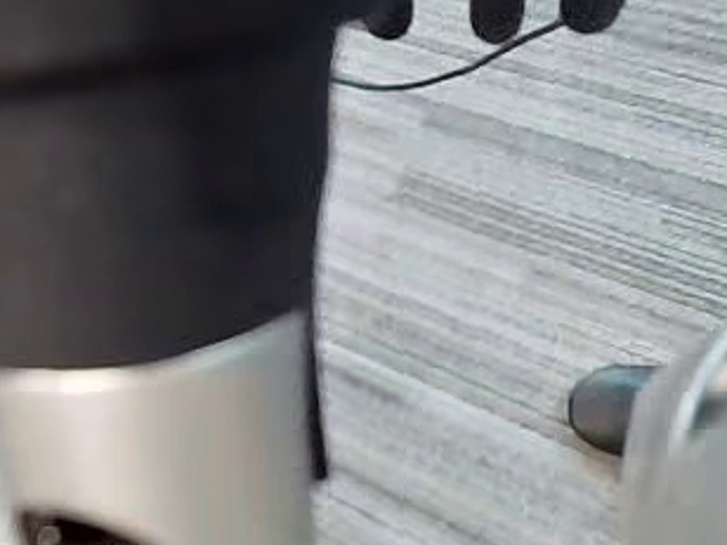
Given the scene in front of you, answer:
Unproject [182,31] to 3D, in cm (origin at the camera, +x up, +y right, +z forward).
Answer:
(1.5, -1.2, 4.4)

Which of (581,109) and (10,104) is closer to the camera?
(10,104)

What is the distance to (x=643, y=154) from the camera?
551 millimetres

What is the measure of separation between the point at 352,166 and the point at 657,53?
0.28 metres

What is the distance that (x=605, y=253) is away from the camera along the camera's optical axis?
0.56m

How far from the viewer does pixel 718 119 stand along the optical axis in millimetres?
532

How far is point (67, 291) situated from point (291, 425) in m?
0.03

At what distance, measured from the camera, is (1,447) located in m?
0.06

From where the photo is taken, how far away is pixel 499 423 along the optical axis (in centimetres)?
57.5

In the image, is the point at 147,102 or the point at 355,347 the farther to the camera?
the point at 355,347

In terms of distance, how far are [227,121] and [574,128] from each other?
566 millimetres

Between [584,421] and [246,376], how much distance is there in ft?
1.69

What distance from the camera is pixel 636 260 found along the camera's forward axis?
54.6 centimetres

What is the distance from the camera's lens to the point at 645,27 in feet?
1.83

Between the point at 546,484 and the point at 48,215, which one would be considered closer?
the point at 48,215

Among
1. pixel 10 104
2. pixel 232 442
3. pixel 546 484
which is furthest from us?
pixel 546 484

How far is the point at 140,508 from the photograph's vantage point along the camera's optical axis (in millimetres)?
75

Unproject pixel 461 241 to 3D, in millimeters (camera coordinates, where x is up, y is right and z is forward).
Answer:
(26, 84, 601)

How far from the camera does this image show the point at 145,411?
70 millimetres

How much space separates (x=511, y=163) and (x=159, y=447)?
0.55m

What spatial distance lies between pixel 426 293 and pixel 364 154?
0.14 m

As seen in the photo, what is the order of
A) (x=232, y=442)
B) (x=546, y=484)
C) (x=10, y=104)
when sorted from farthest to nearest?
(x=546, y=484) → (x=232, y=442) → (x=10, y=104)

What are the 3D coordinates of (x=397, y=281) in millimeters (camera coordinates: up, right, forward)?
(-8, 31, 618)
